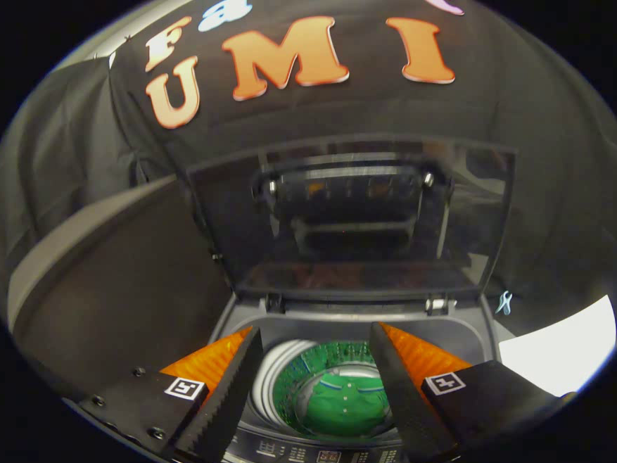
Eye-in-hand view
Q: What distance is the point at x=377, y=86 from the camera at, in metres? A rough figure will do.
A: About 0.55m
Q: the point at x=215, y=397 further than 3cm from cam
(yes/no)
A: Yes
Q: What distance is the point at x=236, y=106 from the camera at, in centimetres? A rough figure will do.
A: About 69cm
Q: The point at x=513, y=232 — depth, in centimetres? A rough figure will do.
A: About 66cm
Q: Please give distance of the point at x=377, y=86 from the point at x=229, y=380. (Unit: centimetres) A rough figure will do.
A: About 79cm
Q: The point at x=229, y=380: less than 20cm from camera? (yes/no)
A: Yes
